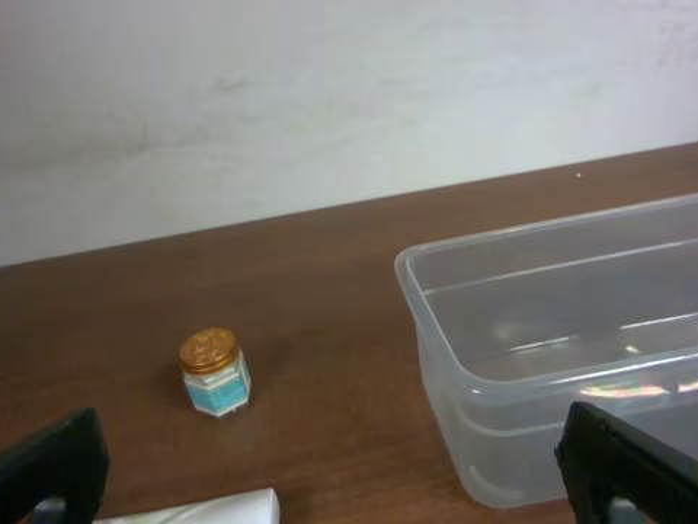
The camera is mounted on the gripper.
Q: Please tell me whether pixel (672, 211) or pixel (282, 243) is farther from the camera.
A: When pixel (672, 211) and pixel (282, 243) are compared by camera distance, the farther is pixel (282, 243).
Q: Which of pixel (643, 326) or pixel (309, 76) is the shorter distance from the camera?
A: In the depth comparison of pixel (643, 326) and pixel (309, 76), the closer one is pixel (643, 326).
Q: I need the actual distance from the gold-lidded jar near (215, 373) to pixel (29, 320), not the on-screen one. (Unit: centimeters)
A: Going straight from the gold-lidded jar near (215, 373) to pixel (29, 320) covers 28.8 centimetres.
